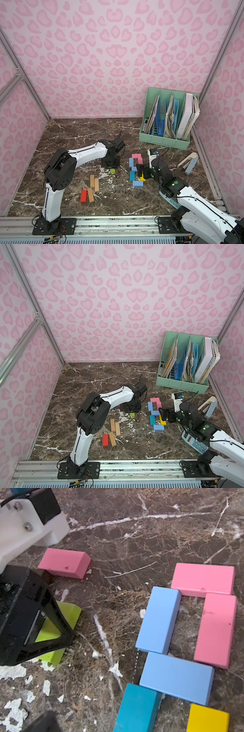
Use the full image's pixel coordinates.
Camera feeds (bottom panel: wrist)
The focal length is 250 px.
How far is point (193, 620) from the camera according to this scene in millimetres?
236

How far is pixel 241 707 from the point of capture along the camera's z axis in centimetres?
19.2

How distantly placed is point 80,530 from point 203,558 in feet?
0.606

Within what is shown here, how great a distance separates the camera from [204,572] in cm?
23.1

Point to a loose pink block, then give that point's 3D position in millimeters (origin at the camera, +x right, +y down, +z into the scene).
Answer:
(65, 562), at (-66, -56, 322)

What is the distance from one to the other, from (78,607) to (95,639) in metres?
0.041

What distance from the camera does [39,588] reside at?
217mm

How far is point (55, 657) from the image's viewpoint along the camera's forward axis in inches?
11.17

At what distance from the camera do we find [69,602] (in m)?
0.316

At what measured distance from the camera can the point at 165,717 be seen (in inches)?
8.62

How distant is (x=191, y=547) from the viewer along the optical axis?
0.871 feet

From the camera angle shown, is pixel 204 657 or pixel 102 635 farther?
pixel 102 635

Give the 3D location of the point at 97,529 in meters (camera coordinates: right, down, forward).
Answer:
(-0.030, -0.103, 0.342)

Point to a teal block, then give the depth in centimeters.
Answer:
(132,730), 21.4 centimeters

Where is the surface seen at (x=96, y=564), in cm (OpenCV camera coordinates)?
(-2.8, -5.4, 31.9)

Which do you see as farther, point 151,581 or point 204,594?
point 151,581

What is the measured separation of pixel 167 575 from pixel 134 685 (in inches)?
4.40

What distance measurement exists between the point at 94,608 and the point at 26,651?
0.088 metres

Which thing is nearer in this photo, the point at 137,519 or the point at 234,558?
the point at 234,558
